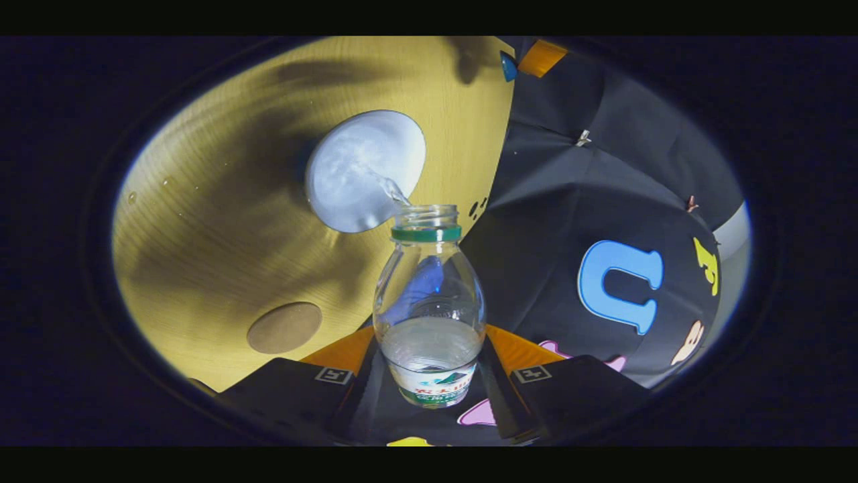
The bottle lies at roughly 0.101 m from the camera.
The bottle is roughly 0.058 m across.
